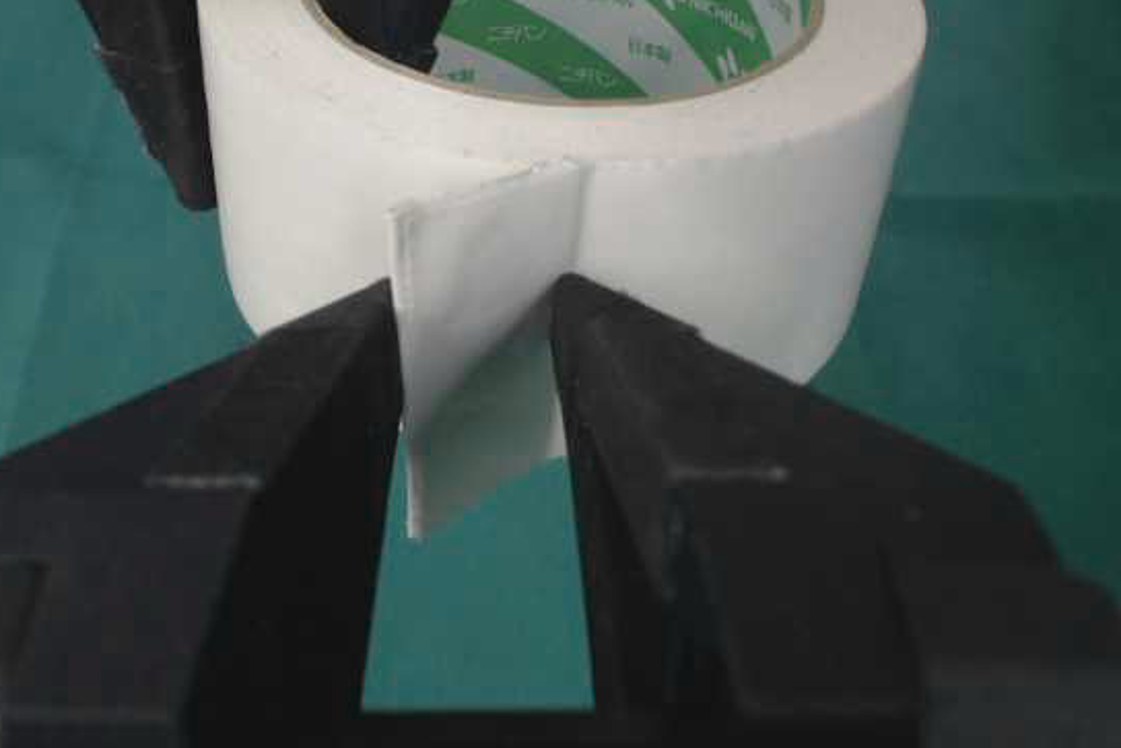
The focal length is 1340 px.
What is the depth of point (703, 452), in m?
0.10
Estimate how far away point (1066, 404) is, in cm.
42.1
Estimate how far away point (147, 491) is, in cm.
8.6
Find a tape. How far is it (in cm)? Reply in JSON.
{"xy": [658, 112], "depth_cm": 15.5}
